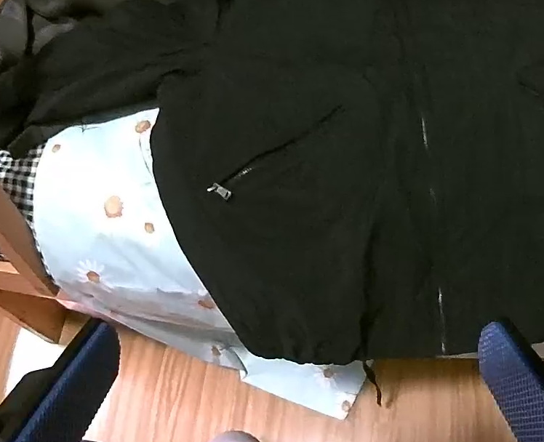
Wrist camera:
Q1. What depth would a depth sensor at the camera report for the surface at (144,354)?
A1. The distance from the camera to the surface at (144,354) comes out to 35.8 in.

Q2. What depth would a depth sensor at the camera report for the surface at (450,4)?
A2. The distance from the camera to the surface at (450,4) comes out to 19.6 in.

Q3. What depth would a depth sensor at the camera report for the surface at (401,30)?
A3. The distance from the camera to the surface at (401,30) comes out to 19.4 in.

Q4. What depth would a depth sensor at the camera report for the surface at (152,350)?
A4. The distance from the camera to the surface at (152,350) comes out to 36.0 in.

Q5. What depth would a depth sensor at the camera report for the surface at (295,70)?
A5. The distance from the camera to the surface at (295,70) comes out to 19.1 in.

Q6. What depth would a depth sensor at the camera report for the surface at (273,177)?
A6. The distance from the camera to the surface at (273,177) comes out to 17.2 in.

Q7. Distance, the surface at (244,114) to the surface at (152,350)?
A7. In the real scene, the surface at (244,114) and the surface at (152,350) are separated by 25.2 in, point to point.

